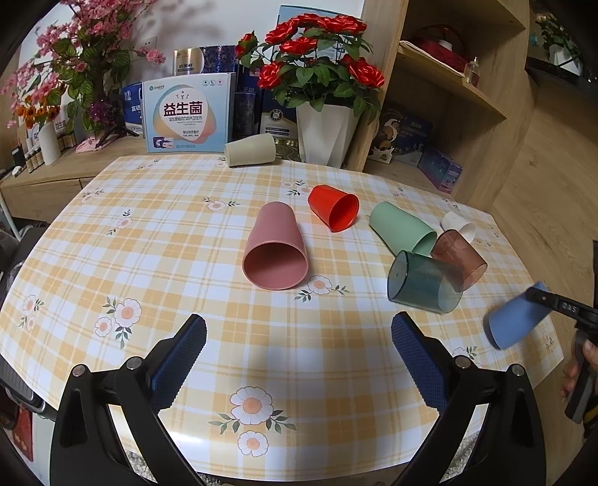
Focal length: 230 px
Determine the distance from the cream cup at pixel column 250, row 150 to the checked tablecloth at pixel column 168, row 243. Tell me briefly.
Best guess: 280 mm.
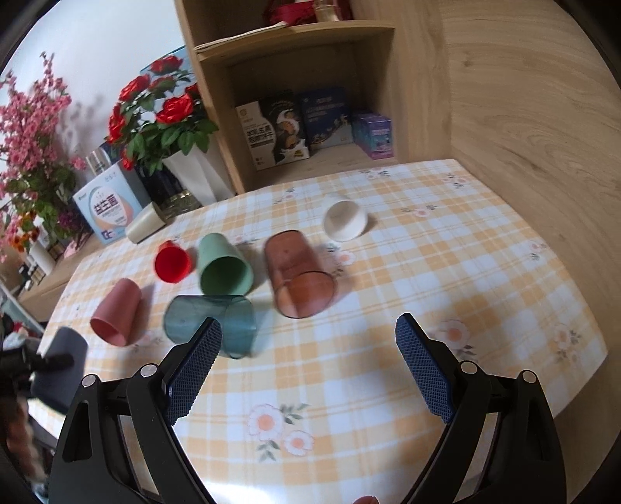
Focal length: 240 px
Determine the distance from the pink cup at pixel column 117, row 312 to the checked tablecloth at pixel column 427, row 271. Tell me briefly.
Best guess: 450 mm.
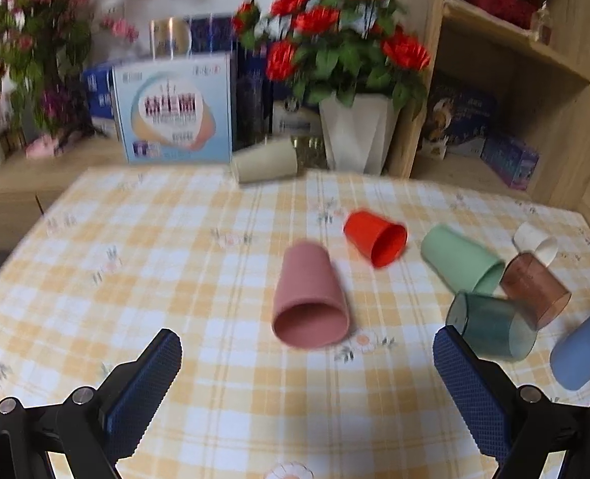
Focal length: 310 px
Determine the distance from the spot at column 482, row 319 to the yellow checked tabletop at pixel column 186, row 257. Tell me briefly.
Best guess: 357 mm.
